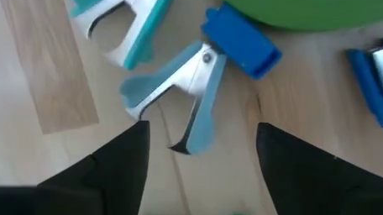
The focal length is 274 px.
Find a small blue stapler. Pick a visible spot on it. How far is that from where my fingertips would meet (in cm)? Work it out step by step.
Where the fingertips would meet: at (205, 132), depth: about 10.9 cm
Small blue stapler: at (240, 40), depth: about 12.0 cm
Forward = object depth - fingertip depth = 12.0 - 10.9 = 1.1 cm
Right of the fingertips: about 1.6 cm
Down from the fingertips: about -3.9 cm
Straight-line distance = sqrt(forward^2 + right^2 + down^2) = sqrt(1.1^2 + 1.6^2 + (-3.9)^2) = 4.4 cm
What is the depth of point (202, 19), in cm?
14.4
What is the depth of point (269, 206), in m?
0.152
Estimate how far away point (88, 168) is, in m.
0.067
